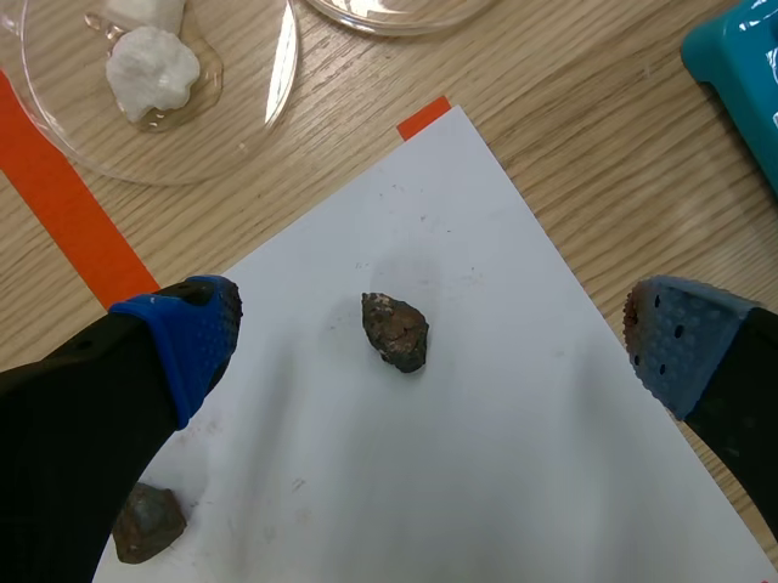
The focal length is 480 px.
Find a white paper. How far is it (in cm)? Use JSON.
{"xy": [486, 487], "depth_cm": 16.5}
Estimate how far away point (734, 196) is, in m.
0.160
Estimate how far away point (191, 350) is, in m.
0.091
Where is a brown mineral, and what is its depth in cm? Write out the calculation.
Position in the image: (395, 332)
Endpoints: (395, 299), (395, 366)
Size in the image = 366 - 299 = 67 px
True size ≈ 2.1 cm
Depth = focal length × true size / size in the image = 480 × 2.1 / 67 = 15.0 cm
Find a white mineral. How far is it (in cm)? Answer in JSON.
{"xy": [152, 63], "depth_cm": 14.2}
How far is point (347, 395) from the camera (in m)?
0.163
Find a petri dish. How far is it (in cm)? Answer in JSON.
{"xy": [244, 109], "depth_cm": 15.7}
